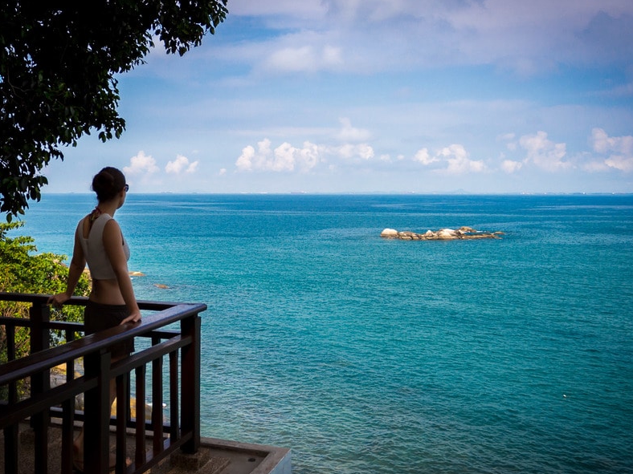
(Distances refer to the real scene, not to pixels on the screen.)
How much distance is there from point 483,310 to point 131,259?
939 inches

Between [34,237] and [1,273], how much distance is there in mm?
54297

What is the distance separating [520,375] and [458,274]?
20.9 m

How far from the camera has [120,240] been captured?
3325 millimetres

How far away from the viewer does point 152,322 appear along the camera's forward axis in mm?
3181

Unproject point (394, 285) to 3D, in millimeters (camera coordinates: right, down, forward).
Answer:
(4285, 2678, 36051)

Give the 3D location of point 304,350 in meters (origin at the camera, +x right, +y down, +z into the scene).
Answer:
(-0.42, 3.77, 21.33)

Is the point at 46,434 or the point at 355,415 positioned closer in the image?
the point at 46,434

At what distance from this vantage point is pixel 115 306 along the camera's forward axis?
3469 millimetres

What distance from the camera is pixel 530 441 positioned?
554 inches

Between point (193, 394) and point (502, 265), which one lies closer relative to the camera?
point (193, 394)

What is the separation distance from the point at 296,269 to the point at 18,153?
3677 centimetres

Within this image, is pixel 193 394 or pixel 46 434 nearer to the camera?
pixel 46 434

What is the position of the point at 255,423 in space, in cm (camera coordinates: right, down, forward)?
(-134, 408, 1403)

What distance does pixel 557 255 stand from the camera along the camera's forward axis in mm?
51532

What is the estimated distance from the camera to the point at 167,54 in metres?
6.35

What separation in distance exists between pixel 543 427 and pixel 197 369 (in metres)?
13.2

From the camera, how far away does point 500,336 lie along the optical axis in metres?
24.9

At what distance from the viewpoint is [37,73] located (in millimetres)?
5200

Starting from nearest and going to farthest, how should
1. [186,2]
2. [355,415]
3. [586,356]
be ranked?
[186,2], [355,415], [586,356]

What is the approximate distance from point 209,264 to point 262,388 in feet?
91.5

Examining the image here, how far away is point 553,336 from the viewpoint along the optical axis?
82.8ft

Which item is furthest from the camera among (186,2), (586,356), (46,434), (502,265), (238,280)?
(502,265)
